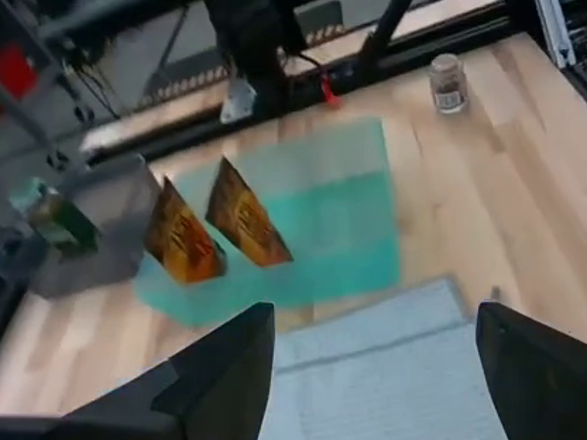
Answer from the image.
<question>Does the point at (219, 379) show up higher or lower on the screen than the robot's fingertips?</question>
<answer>lower</answer>
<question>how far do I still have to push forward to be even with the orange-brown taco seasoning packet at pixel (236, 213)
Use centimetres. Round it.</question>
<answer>approx. 30 centimetres</answer>
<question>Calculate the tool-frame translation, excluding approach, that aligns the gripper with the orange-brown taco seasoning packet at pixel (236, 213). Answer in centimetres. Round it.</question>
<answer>10 centimetres left and 6 centimetres down</answer>
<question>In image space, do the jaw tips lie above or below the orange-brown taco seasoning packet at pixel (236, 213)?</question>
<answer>below</answer>
